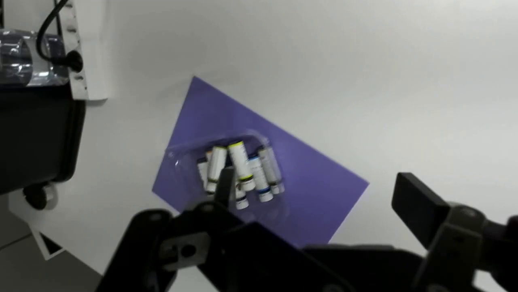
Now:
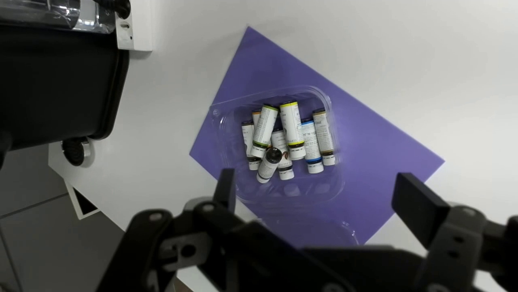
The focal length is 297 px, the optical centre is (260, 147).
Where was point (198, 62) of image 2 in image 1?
[152, 108]
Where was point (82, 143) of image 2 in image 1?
[44, 187]
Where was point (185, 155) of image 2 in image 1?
[148, 191]
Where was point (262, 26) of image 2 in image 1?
[206, 75]
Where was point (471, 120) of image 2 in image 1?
[383, 150]
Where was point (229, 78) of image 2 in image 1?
[182, 121]
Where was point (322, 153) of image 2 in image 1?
[269, 183]
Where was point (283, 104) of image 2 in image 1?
[231, 144]
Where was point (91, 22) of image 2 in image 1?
[46, 73]
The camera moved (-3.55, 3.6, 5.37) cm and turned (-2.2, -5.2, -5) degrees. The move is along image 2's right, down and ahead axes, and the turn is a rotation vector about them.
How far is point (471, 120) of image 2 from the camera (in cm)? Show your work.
Same point in image 1: (383, 150)
Lens distortion: small
Without the rotation = (383, 150) rotated by (2.2, 5.2, 5) degrees = (416, 151)
Shift in x = 416 - 471 = -55 px
Pixels from centre = 416 - 260 = 156 px
Depth = (focal length * move right - pixels from centre * move ahead) / shift = (297 * (-3.55) - 156 * 5.37) / (-55) = (-1054.35 - 837.72) / (-55) = -1892.07 / (-55) = 34.4 cm
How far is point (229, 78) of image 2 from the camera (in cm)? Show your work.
Same point in image 1: (182, 121)
Lens distortion: small
Without the rotation = (182, 121) rotated by (2.2, 5.2, 5) degrees = (213, 105)
Shift in y = 105 - 78 = 27 px
Pixels from centre = 105 - 147 = -42 px
Depth = (focal length * move down - pixels from centre * move ahead) / shift = (297 * 3.6 - (-42) * 5.37) / 27 = (1069.2 - (-225.54)) / 27 = 1294.74 / 27 = 48.0 cm
